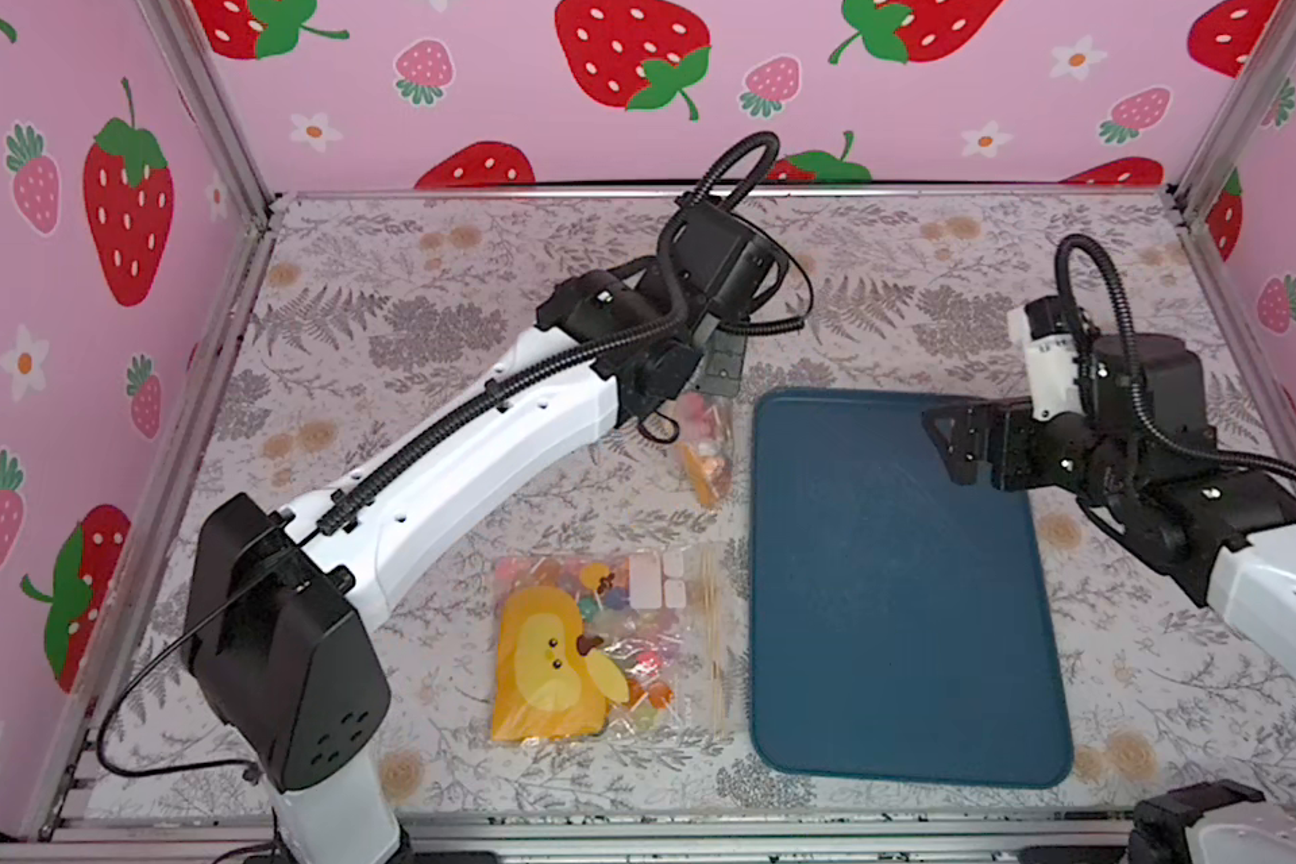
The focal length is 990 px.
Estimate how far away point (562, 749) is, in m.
0.83
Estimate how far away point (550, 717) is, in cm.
83.4
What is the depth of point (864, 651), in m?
0.88
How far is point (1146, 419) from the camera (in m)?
0.62
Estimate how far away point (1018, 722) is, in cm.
84.1
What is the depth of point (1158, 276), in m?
1.17
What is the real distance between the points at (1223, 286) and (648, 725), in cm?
87.9
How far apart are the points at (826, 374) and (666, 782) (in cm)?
44.8
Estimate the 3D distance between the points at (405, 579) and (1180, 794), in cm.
57.5
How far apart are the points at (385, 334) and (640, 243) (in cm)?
31.6
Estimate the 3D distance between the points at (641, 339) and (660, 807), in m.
0.48
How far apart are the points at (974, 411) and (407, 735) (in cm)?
54.7
